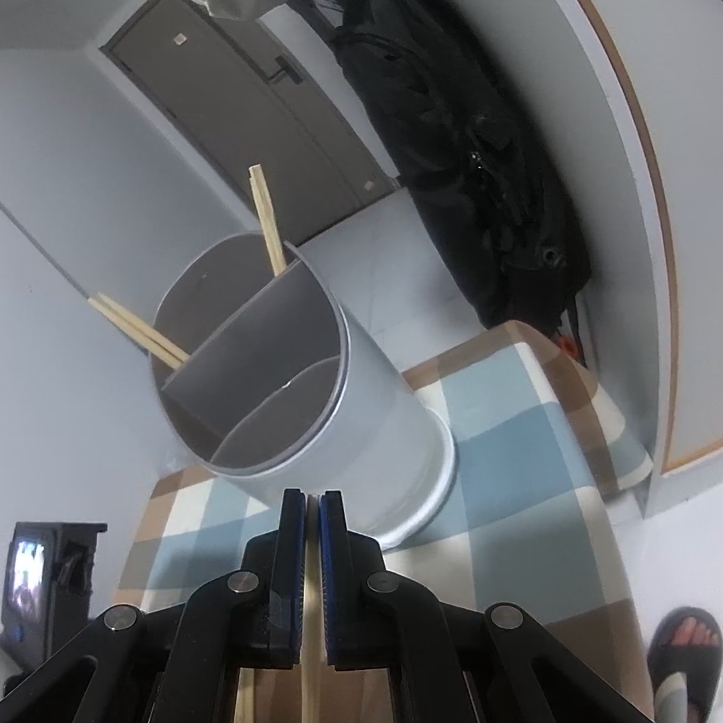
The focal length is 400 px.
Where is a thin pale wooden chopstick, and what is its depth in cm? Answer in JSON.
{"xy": [262, 199], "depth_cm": 18.1}
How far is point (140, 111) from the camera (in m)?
1.87
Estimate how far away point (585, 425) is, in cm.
31.2
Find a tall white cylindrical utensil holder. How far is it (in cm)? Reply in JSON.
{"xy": [284, 395], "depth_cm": 18.6}
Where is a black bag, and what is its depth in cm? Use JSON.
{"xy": [496, 211], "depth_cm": 32.5}
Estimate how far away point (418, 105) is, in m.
0.26
